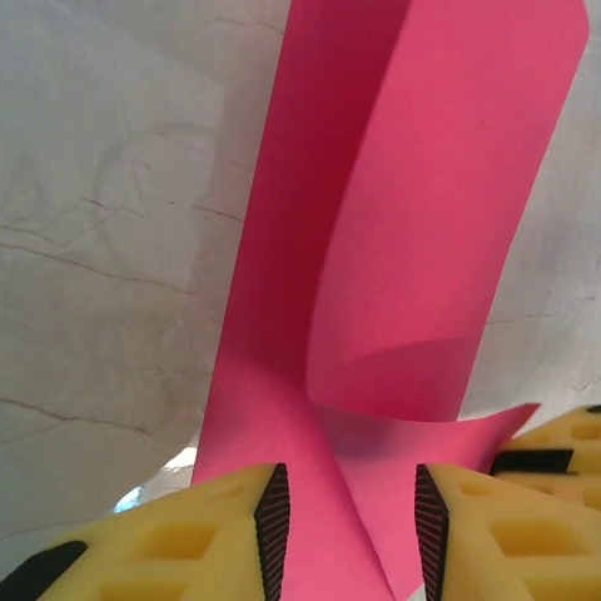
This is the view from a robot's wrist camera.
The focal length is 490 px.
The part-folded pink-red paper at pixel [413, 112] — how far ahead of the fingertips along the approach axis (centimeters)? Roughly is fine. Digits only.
5
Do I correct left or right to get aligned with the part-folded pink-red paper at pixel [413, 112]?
right
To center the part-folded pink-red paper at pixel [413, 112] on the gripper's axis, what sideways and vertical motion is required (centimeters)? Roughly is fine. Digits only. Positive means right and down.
[1, -6]
